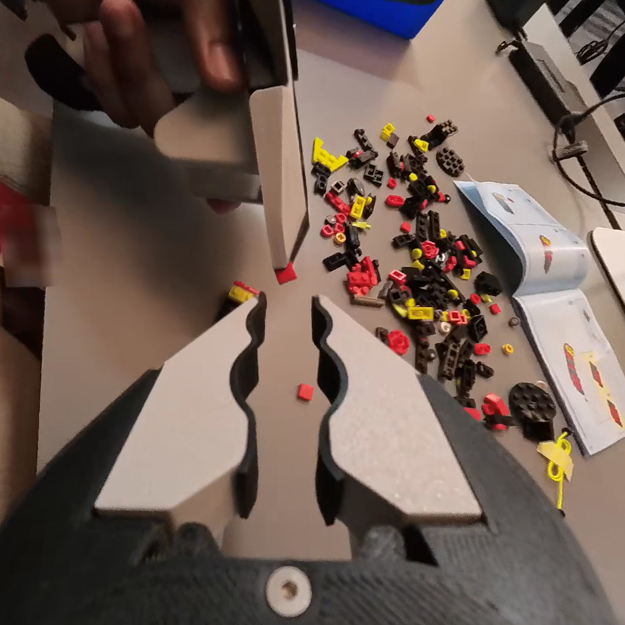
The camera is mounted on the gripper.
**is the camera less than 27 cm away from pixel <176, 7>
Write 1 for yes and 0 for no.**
1

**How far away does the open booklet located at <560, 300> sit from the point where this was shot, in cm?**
approx. 35.9 cm

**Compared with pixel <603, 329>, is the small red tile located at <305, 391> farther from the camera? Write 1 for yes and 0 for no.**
0

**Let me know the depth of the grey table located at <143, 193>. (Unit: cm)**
approx. 21.6 cm

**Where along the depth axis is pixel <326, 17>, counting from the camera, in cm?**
approx. 38.6 cm

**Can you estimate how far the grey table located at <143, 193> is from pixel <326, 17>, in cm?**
approx. 29.9 cm

